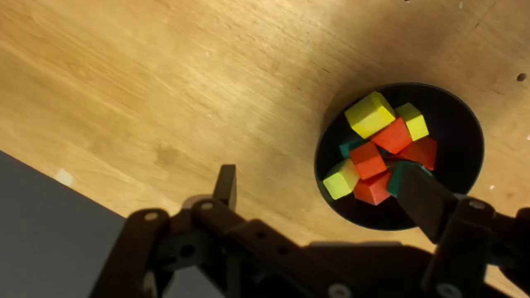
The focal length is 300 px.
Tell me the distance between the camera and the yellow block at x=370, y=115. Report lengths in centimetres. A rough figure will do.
about 32 cm

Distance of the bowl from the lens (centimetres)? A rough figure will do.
about 33 cm

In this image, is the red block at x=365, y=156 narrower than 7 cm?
yes

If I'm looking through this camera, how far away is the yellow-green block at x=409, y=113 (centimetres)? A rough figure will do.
about 34 cm

